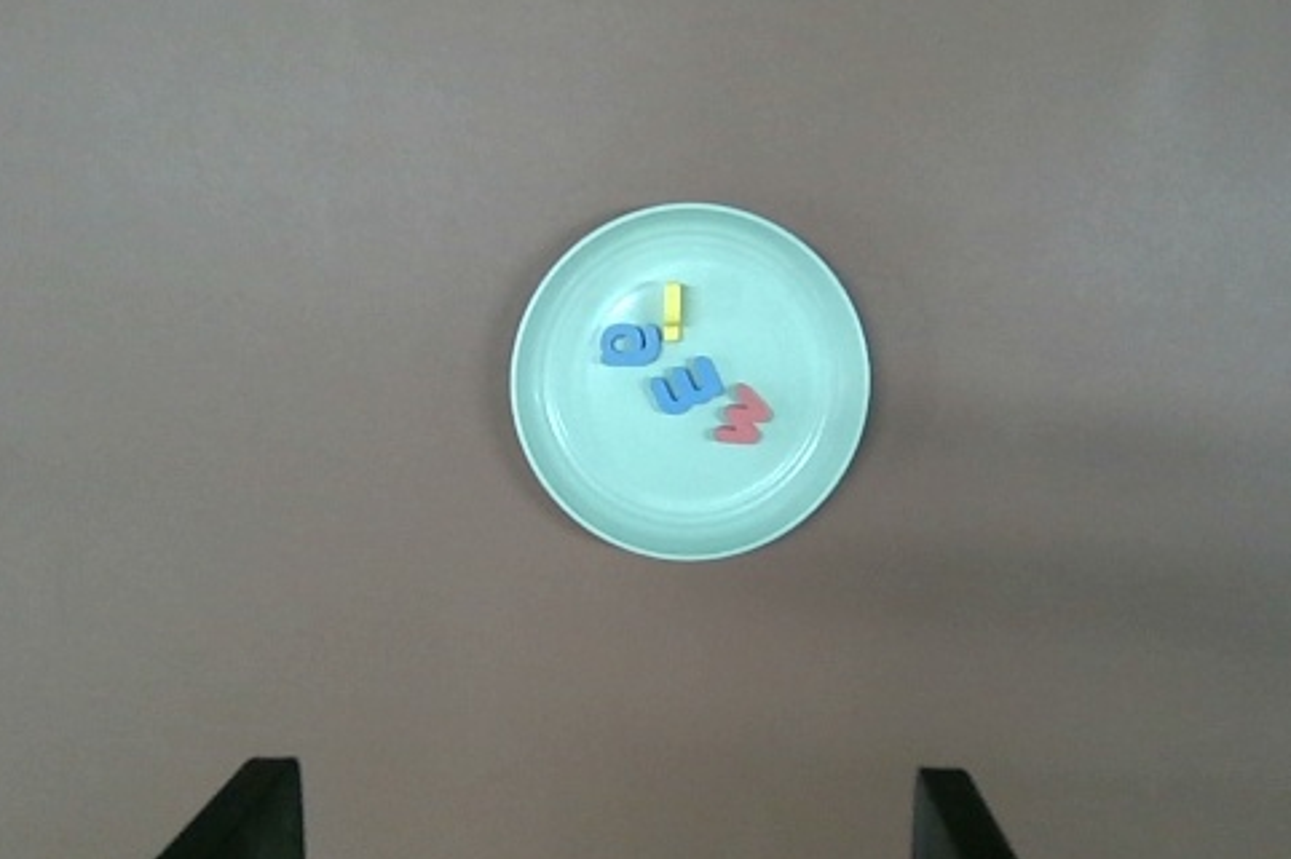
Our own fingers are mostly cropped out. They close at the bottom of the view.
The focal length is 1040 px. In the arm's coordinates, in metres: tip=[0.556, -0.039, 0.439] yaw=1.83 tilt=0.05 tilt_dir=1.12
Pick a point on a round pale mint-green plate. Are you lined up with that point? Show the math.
Round pale mint-green plate: at (646, 474)
Spot straight below the gripper: (631, 444)
Gap right in the picture ~ 0.009 m
Gap up in the picture ~ -0.018 m
Picture right, in the arm's axes = (cos(yaw), sin(yaw)) = (cos(1.83), sin(1.83)) = (-0.256, 0.967)
Picture up, in the arm's axes = (-sin(yaw), cos(yaw)) = (-0.967, -0.256)
Move = gap right * picture right + gap up * picture up = 0.009 * (-0.256, 0.967) + (-0.018) * (-0.967, -0.256) = (0.015, 0.013) m
New position = tip + move = (0.556, -0.039) + (0.015, 0.013) = (0.571, -0.026) m
Distance to move = sqrt(0.015**2 + 0.013**2) = 0.01985 m
Lined up (within 0.02 m)? 0.01985 < 0.02, so yes
